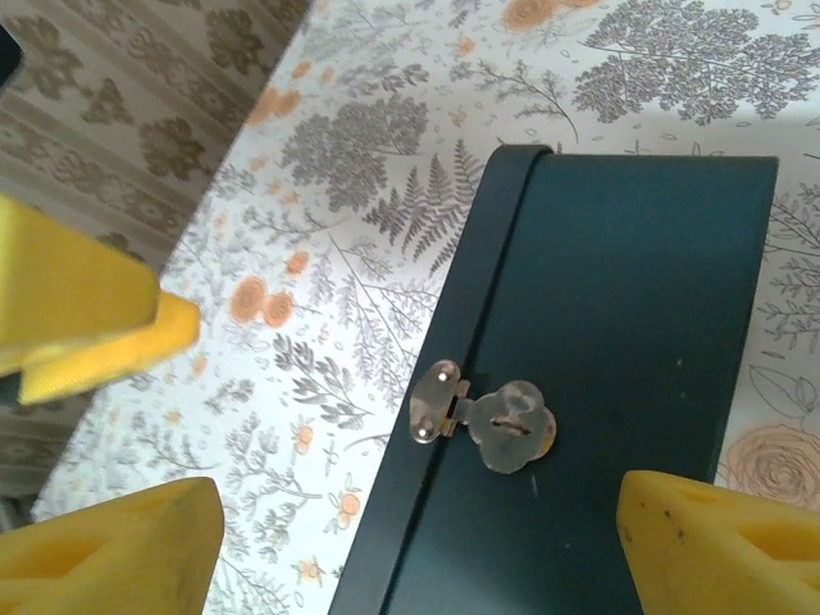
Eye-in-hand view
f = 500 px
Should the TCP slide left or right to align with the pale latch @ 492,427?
The pale latch @ 492,427? right.
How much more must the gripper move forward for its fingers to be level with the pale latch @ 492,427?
Roughly 3.1 centimetres.
